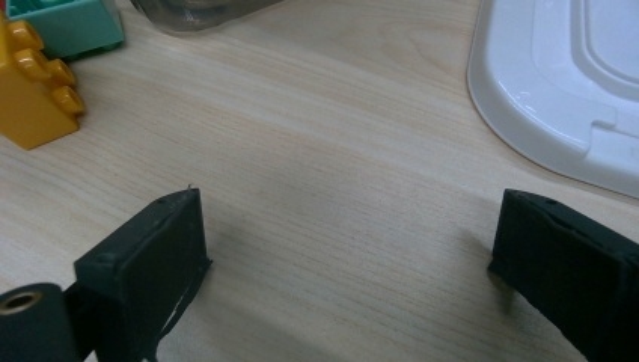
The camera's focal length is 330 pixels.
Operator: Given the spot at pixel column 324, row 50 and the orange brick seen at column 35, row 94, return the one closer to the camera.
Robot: The orange brick seen at column 35, row 94
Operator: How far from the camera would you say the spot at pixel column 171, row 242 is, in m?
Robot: Approximately 0.065 meters
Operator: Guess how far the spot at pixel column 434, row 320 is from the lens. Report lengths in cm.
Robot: Approximately 9.0 centimeters
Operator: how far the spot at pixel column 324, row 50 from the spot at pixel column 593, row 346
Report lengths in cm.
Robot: Approximately 12.7 centimeters
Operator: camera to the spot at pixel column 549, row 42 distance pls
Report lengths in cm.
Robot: Approximately 12.8 centimeters
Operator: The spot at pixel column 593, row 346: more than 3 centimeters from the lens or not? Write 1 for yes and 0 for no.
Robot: 1
